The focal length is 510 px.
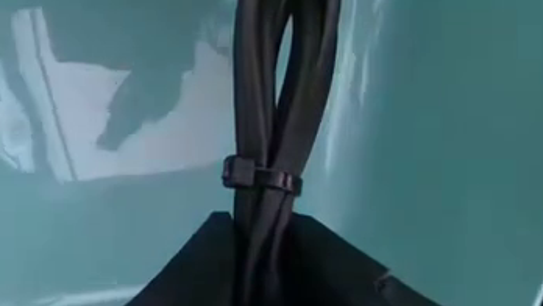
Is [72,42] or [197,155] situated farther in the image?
[197,155]

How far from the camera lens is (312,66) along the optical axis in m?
0.094

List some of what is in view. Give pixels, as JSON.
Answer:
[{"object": "tied USB-C cable", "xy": [275, 46]}]

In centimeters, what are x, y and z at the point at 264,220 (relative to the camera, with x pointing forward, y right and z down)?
(9.0, -0.2, 1.2)

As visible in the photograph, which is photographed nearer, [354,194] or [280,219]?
[280,219]

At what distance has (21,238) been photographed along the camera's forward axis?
0.167 m

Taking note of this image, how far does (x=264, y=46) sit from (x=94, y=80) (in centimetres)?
7.2

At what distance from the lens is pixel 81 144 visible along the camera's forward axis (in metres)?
0.151

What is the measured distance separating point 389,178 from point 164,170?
3.45 inches

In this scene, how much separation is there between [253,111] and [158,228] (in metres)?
0.097

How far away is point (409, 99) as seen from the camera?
7.23 inches

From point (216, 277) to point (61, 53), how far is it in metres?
0.093

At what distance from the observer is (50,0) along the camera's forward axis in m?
0.129

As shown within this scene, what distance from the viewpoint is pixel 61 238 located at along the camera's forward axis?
17.0cm

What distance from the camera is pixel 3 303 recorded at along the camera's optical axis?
177 millimetres

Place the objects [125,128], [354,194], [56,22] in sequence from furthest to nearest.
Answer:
[354,194] > [125,128] > [56,22]

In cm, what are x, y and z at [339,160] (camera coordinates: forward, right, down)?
(18.7, 2.4, 0.2)

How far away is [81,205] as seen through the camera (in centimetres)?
16.5
